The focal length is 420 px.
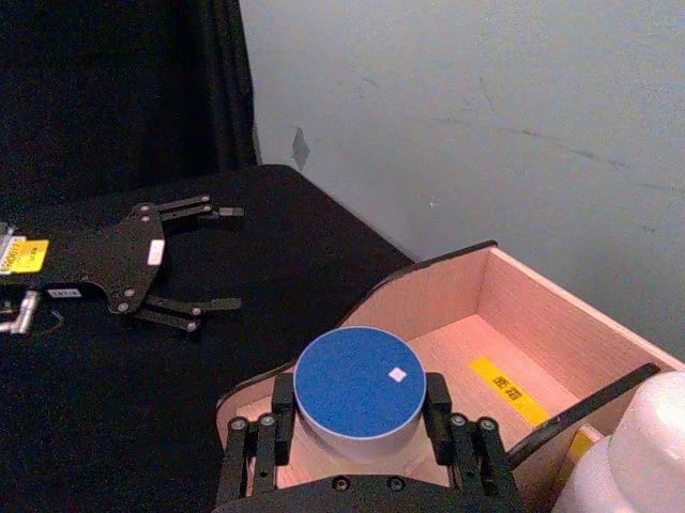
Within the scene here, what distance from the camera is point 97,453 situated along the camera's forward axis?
0.981 feet

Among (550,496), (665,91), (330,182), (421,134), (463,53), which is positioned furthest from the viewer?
(330,182)

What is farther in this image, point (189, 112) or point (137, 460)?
point (189, 112)

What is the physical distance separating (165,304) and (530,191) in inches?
11.21

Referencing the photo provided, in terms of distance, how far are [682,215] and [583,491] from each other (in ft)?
0.683

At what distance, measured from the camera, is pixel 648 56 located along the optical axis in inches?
9.47

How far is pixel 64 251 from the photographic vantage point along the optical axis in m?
0.267

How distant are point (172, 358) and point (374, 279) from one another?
222mm

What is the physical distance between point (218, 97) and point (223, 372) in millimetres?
630

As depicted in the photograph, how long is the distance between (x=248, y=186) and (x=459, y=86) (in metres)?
0.421

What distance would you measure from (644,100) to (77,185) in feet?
2.753

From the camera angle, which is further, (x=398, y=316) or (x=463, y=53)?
(x=463, y=53)

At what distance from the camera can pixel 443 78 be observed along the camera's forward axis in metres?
0.384

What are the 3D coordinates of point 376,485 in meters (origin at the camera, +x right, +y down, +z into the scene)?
(0.009, 0.057, 0.103)

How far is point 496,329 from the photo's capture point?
0.279m

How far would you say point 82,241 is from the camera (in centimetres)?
27.2

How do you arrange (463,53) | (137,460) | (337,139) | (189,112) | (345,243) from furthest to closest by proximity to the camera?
(189,112) → (337,139) → (345,243) → (463,53) → (137,460)

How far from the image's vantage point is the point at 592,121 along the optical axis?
0.279 metres

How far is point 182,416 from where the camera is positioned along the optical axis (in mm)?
325

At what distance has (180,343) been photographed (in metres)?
0.391

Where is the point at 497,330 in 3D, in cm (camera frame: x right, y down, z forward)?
(10.4, 4.9, 27.8)

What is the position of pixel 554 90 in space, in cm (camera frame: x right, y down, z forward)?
(15.2, -11.8, 29.5)

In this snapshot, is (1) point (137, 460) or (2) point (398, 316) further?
(1) point (137, 460)
